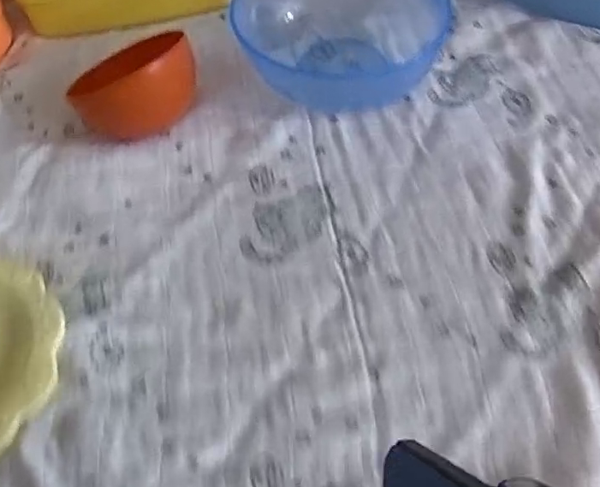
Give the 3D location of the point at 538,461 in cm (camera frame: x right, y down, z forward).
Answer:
(8.2, 6.9, 19.3)

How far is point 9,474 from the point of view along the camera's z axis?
0.201m

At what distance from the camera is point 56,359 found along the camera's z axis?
0.232 m

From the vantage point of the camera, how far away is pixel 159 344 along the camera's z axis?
234mm

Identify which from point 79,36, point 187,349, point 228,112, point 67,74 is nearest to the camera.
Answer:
point 187,349

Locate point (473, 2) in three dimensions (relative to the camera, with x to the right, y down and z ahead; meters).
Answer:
(0.107, -0.141, 0.350)

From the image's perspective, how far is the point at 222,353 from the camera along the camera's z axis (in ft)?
0.754

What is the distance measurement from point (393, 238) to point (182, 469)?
122 mm

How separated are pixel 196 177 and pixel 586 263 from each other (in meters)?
0.174

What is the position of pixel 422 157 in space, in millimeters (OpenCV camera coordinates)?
(56, -39, 283)

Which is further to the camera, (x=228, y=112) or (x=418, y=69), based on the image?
(x=228, y=112)

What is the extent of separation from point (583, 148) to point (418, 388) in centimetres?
14.8

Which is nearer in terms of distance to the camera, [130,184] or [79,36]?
[130,184]

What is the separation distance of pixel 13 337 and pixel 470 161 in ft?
0.688

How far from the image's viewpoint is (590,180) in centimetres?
26.7

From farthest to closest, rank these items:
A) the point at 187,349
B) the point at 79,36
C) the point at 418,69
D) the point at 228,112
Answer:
the point at 79,36 > the point at 228,112 > the point at 418,69 > the point at 187,349

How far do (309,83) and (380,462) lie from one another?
0.158 metres

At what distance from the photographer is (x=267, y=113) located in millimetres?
307

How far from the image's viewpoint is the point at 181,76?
28.5cm

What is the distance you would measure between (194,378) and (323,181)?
0.348ft

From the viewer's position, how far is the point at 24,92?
0.340m

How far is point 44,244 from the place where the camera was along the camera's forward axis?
10.64 inches
